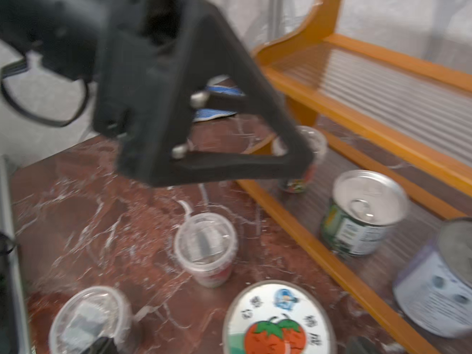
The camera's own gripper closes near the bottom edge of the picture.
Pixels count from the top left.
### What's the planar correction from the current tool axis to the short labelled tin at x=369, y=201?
Right by 15.2 cm, down by 2.2 cm.

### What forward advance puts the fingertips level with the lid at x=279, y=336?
About 6.1 cm.

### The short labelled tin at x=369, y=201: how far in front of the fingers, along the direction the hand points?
About 17.9 cm.

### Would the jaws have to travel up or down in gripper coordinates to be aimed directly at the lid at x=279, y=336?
Down.

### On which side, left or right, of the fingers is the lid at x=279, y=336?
Right.

